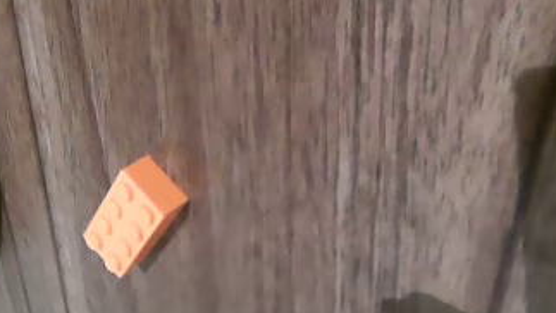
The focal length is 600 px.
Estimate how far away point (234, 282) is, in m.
0.17
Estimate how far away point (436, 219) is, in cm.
12.2
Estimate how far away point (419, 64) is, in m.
0.11
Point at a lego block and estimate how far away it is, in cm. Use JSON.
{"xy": [142, 205], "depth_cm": 16.1}
